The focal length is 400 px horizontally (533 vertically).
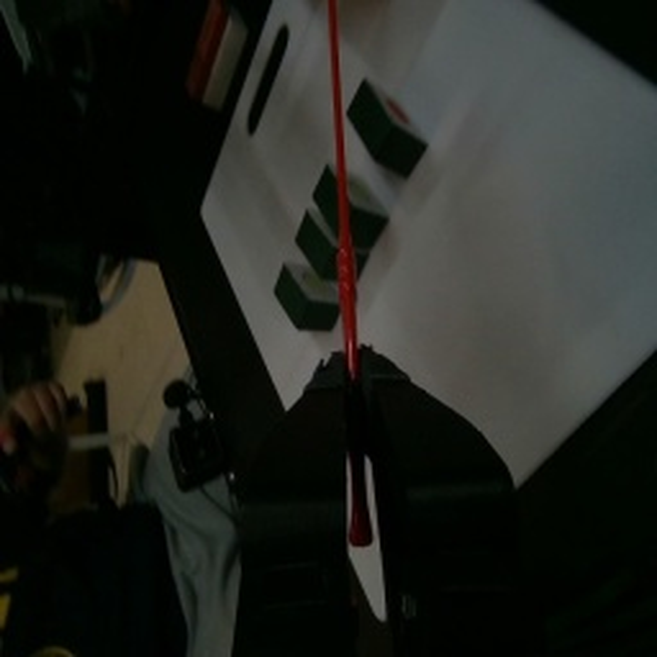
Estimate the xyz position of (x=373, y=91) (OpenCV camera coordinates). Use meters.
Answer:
(0.024, -0.101, 0.227)

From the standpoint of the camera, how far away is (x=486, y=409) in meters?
0.21

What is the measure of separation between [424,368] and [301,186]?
15.3 centimetres

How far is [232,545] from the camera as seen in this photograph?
0.49 meters

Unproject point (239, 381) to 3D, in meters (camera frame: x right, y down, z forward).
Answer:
(-0.084, 0.036, 0.372)

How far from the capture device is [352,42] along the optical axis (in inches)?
11.10

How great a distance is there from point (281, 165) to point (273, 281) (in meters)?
0.07

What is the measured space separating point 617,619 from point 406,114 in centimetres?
22.1

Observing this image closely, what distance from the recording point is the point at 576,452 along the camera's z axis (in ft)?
0.59

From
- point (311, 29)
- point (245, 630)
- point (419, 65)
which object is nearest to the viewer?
point (245, 630)

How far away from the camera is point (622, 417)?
0.17 meters

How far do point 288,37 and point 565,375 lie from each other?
288 mm

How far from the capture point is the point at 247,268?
369mm

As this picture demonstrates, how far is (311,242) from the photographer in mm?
260

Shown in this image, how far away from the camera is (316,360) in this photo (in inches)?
11.83

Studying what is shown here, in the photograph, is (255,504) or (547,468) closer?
(255,504)

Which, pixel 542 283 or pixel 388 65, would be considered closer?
pixel 542 283

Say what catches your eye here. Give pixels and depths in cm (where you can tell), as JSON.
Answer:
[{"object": "knife", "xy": [342, 232]}, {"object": "board", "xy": [511, 283], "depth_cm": 20.1}]
